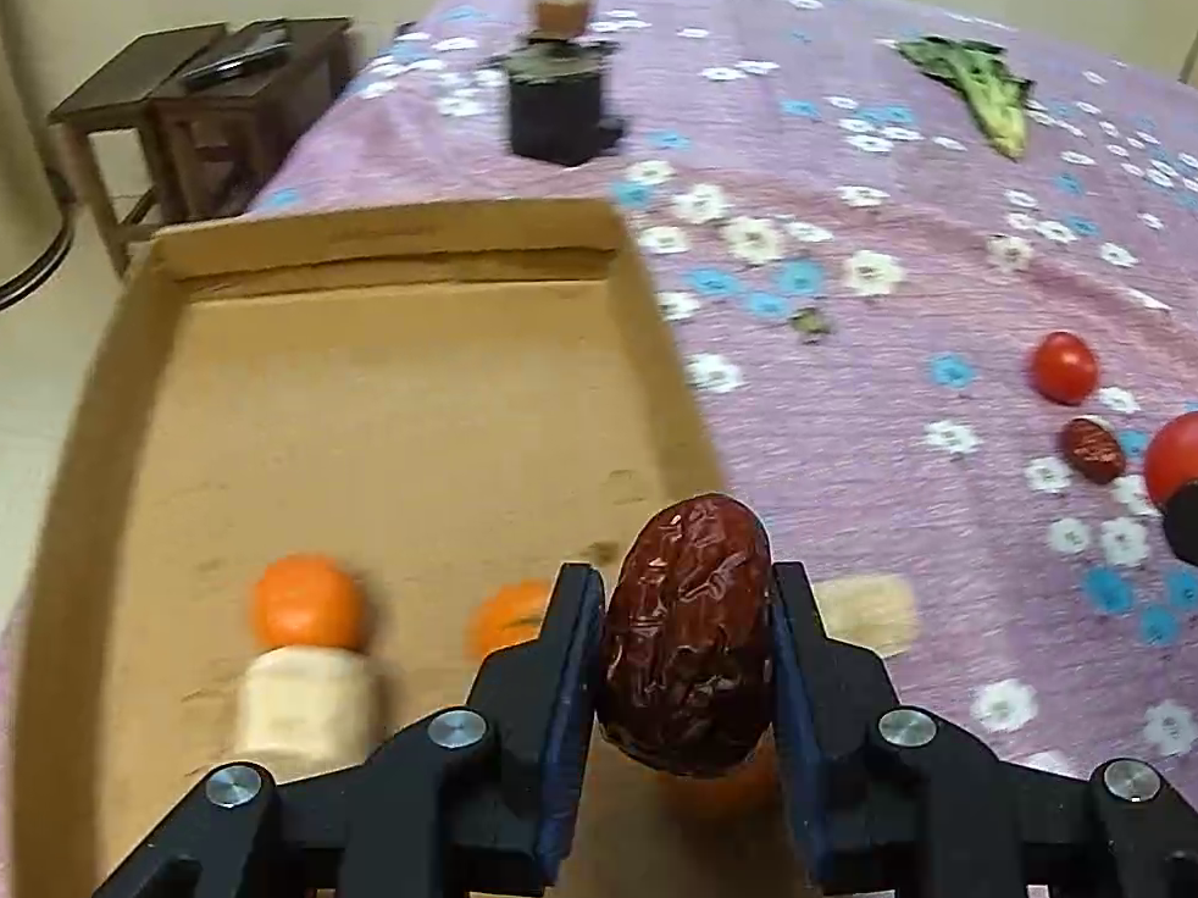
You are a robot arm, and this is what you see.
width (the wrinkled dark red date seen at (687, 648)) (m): 0.024
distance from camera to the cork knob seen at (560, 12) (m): 0.348
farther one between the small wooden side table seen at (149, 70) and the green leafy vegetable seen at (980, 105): small wooden side table
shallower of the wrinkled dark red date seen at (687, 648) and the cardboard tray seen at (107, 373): wrinkled dark red date
